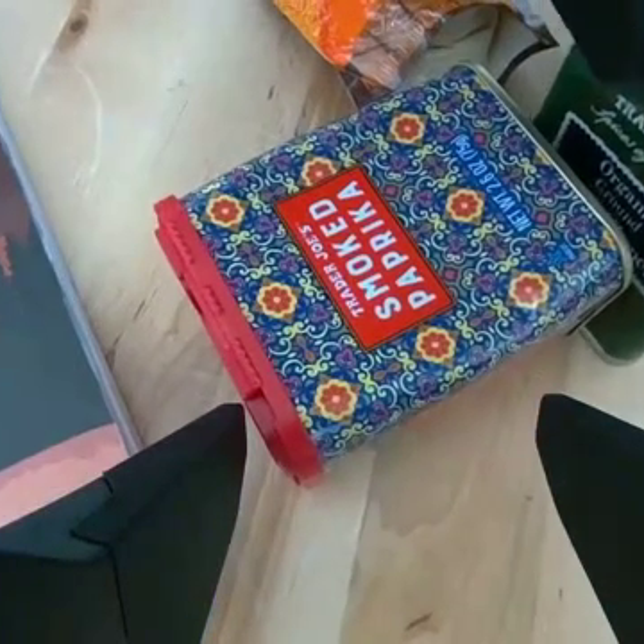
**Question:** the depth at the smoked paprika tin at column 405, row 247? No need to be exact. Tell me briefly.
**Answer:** 12 centimeters, roughly.

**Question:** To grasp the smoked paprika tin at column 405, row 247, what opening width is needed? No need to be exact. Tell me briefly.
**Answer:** Something like 8 centimeters.

